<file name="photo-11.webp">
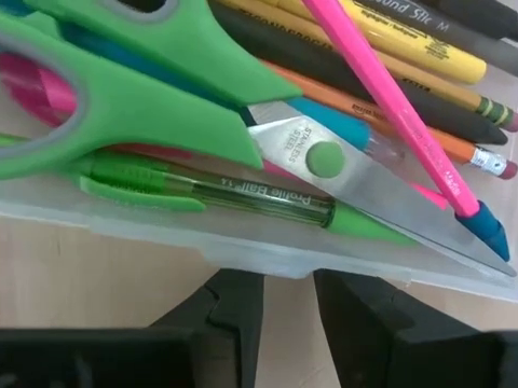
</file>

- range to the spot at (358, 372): 2.9 in
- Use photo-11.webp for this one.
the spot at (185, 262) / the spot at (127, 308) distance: 0.8 in
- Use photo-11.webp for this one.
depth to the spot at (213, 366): 1.7 in
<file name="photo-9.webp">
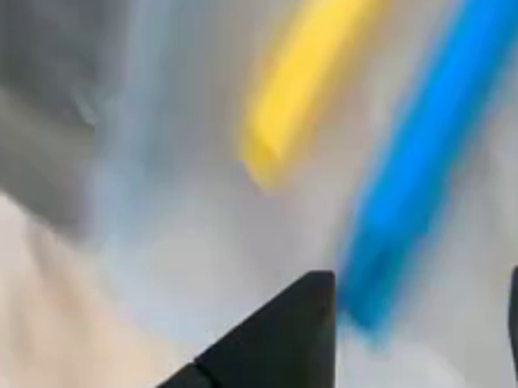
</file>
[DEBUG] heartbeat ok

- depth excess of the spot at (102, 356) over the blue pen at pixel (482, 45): 5.2 in
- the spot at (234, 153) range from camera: 8.0 in
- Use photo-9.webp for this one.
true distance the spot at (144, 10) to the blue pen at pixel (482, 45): 3.1 in
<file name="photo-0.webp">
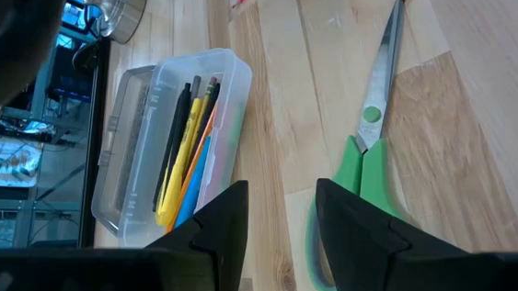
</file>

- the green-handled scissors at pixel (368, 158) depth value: 7.3 in
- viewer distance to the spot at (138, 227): 13.6 in
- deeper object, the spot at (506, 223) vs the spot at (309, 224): The spot at (309, 224)
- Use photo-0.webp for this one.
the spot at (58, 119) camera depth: 126.2 in
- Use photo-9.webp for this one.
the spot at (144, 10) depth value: 7.0 in
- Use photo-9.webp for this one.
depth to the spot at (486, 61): 5.8 in
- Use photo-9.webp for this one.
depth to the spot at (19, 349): 12.3 in
